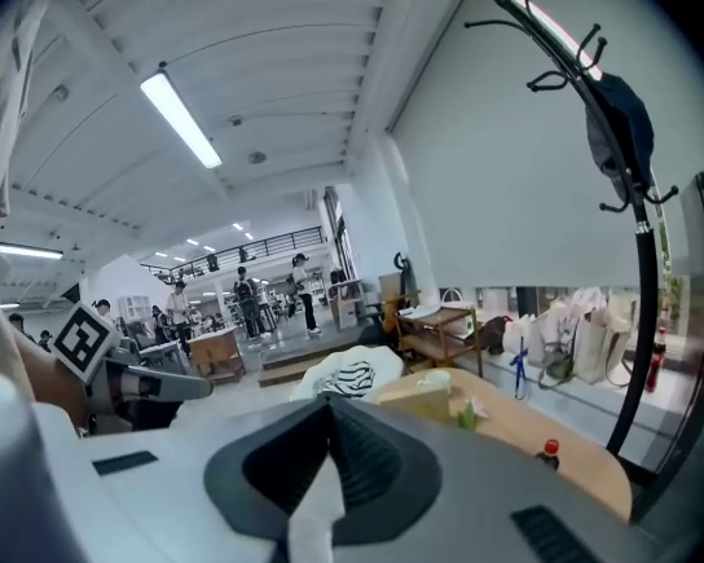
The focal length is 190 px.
The camera sees the sofa at (350, 374) at a depth of 1.43 metres.
The estimated distance from point (504, 331) to point (351, 150) is 2.74 metres.
Of the pair point (414, 289) and the book at (427, 392), the one farther out is point (414, 289).
The image puts point (504, 331) at a depth of 1.04 metres.
Taking depth into account, the sofa at (350, 374) and the book at (427, 392) are 1.00 metres apart.
The estimated depth of point (166, 356) from the camera is 2.26 metres.
In this image, the depth of point (185, 232) is roughly 2.71 metres.
The distance from the camera to point (249, 174) is 2.48 metres.
